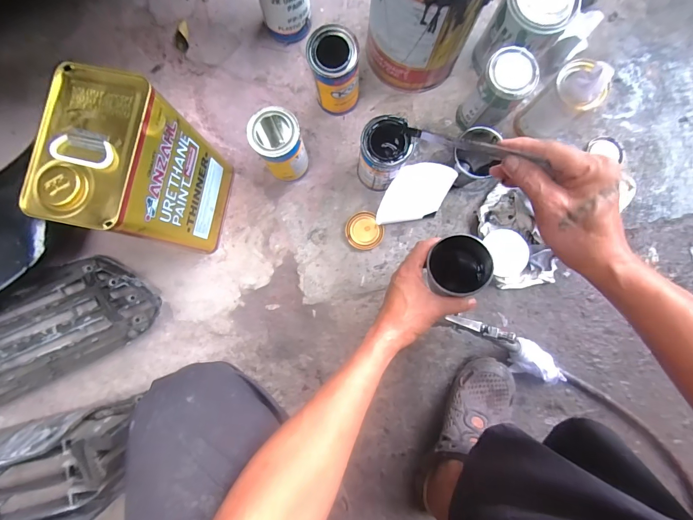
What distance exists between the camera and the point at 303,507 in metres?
0.286

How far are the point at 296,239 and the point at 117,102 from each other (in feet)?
1.005

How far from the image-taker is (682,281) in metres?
0.594

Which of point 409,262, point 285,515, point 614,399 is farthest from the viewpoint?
point 614,399

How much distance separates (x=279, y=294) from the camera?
582 millimetres

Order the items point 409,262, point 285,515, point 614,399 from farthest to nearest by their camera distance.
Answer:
point 614,399
point 409,262
point 285,515

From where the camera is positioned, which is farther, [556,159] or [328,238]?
[328,238]

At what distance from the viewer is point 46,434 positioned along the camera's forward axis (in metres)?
0.488

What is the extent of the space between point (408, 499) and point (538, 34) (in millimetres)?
760

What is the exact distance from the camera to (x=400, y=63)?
1.747 feet

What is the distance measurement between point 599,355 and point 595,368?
24 mm

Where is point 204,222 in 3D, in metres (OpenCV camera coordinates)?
(-0.219, -0.058, 0.516)

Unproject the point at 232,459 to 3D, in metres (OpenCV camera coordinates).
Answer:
(-0.108, 0.189, 0.317)

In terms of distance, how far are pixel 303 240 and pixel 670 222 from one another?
2.120ft

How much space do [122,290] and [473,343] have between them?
1.967 feet

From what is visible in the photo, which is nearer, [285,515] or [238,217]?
[285,515]

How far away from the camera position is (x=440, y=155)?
0.592 metres

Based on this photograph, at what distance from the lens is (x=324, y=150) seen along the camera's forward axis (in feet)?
1.960

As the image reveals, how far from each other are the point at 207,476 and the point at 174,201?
31.4 cm

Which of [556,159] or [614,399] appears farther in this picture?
[614,399]

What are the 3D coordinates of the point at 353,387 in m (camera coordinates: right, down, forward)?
(0.008, 0.135, 0.355)

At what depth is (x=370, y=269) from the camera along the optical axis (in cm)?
57.7

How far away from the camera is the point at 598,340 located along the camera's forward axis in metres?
0.582
